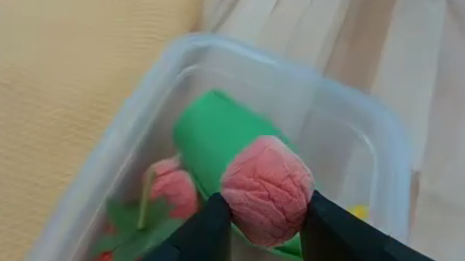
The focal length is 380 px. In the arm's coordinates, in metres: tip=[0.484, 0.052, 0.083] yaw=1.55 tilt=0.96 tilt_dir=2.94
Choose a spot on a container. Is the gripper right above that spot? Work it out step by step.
Container: at (345, 133)
Going straight down, the gripper lands at: (263, 209)
Offset right in the picture ≈ 0.063 m
Offset up in the picture ≈ 0.067 m
Picture right, in the arm's axes = (cos(yaw), sin(yaw)) = (cos(1.55), sin(1.55)) = (0.021, 1.000)
Picture up, in the arm's axes = (-sin(yaw), cos(yaw)) = (-1.000, 0.021)
Move = offset right × picture right + offset up × picture up = 0.063 × (0.021, 1.000) + 0.067 × (-1.000, 0.021) = (-0.066, 0.064) m
New position = tip + move = (0.484, 0.052) + (-0.066, 0.064) = (0.418, 0.116) m
Distance to move = √((-0.066)² + 0.064²) = 0.092 m
Lined up (within 0.02 m)? 0.092 ≥ 0.02, so no
